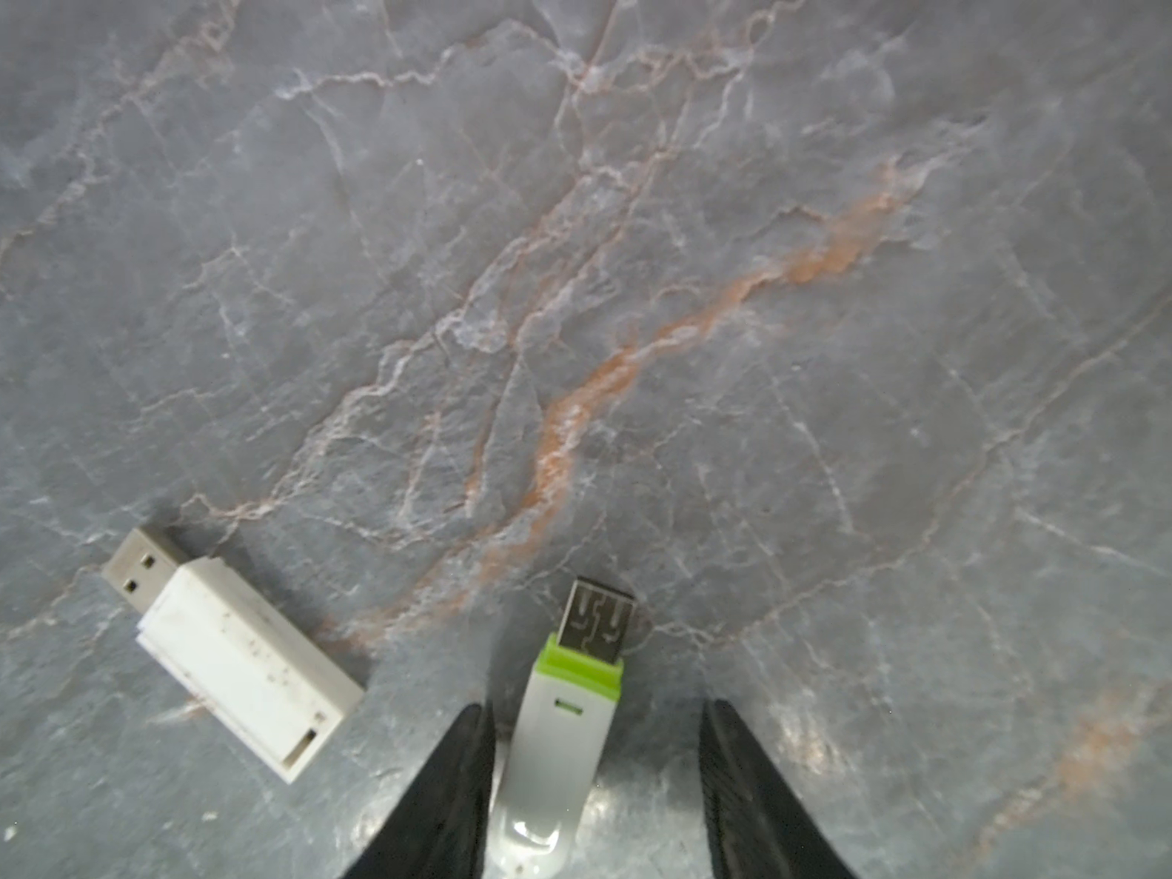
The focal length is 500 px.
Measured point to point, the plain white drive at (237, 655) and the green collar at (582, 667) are 2.6 inches apart.
